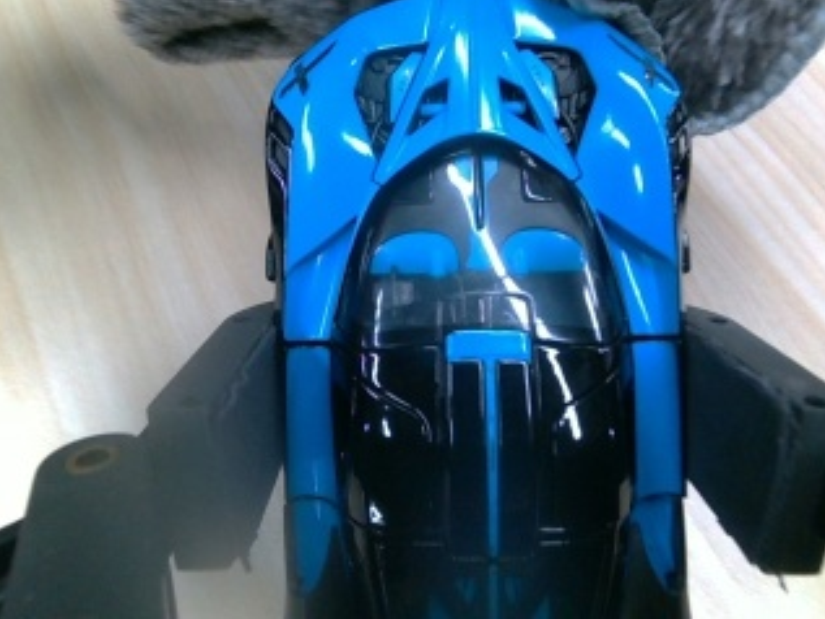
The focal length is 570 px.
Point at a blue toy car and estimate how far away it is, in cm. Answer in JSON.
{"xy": [477, 144], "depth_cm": 7.9}
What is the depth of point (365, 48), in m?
0.083
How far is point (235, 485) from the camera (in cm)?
6.8
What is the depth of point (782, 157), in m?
0.165
